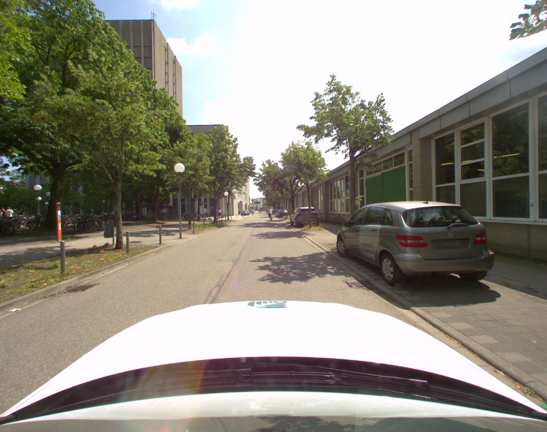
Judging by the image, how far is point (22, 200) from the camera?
2025 inches

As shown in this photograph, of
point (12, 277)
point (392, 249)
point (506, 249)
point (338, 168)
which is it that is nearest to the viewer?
point (392, 249)

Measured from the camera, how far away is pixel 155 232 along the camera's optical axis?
16.5 m

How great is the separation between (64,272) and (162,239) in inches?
292

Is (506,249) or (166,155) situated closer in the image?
(506,249)

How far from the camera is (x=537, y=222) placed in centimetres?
610

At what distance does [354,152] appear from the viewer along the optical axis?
9.35 meters

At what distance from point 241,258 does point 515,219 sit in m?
7.63

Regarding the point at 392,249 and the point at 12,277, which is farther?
the point at 12,277

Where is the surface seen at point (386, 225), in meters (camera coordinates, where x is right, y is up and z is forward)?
(2.25, -0.18, 4.97)

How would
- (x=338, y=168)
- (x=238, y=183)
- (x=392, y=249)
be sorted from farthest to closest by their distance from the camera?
(x=238, y=183) → (x=338, y=168) → (x=392, y=249)

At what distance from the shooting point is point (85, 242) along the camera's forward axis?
1093 centimetres

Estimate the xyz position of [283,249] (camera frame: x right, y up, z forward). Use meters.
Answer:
(0.35, -1.22, 9.21)

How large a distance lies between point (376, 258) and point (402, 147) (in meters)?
8.30

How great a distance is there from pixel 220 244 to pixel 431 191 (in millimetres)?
8929

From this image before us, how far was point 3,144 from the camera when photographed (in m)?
13.5

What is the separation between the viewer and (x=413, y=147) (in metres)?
10.3

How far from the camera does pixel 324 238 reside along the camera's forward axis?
12.4 metres

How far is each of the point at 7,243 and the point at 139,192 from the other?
15709 millimetres

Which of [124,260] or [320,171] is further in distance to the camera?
[320,171]

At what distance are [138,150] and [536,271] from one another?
41.0 ft

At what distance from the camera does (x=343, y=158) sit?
8890 mm

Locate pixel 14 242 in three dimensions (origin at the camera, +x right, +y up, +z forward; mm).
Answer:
(-12129, -1218, 11010)
